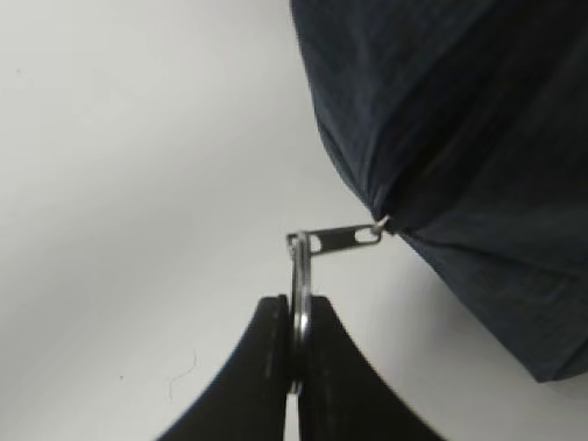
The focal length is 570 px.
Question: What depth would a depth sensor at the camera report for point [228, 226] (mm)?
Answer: 245 millimeters

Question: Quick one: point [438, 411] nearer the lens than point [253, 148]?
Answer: yes

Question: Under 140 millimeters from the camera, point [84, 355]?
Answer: no

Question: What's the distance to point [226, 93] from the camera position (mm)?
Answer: 268 millimeters

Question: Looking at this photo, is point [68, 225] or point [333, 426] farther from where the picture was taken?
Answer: point [68, 225]

